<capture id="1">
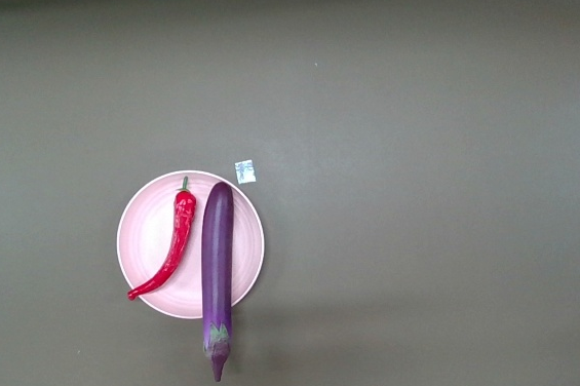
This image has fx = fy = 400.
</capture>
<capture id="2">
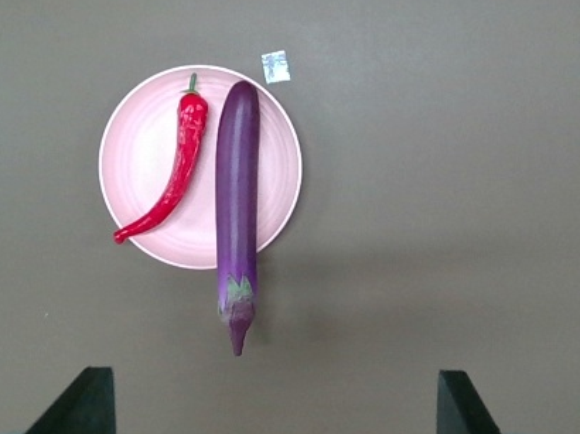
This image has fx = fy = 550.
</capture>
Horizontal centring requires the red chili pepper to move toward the right.
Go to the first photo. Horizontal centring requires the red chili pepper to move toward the right.
